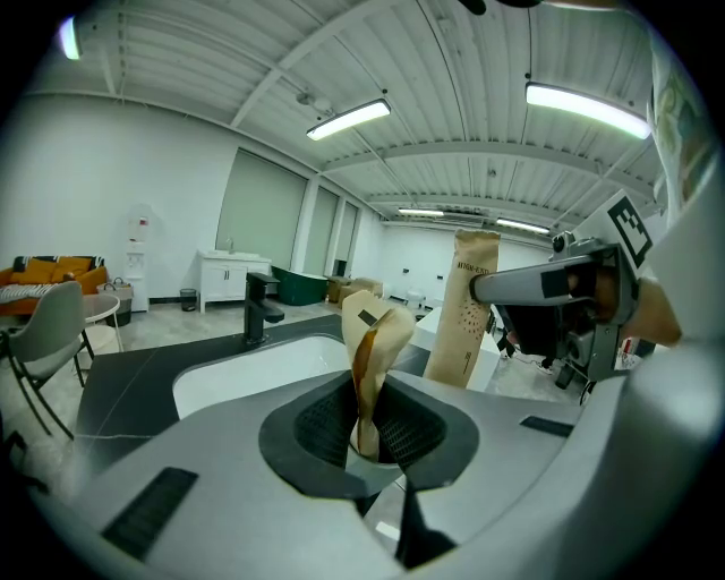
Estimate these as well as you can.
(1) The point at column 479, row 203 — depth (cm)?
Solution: The point at column 479, row 203 sits about 322.2 centimeters away.
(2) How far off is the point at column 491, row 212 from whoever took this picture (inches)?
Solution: Maybe 148.9 inches.
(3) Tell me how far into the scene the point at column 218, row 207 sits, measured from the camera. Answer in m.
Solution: It's 2.123 meters away.
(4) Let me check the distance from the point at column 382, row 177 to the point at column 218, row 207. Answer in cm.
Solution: About 336.3 centimeters, straight-line.
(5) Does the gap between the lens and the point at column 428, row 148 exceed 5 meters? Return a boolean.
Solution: false
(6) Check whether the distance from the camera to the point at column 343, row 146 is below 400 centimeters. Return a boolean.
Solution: true
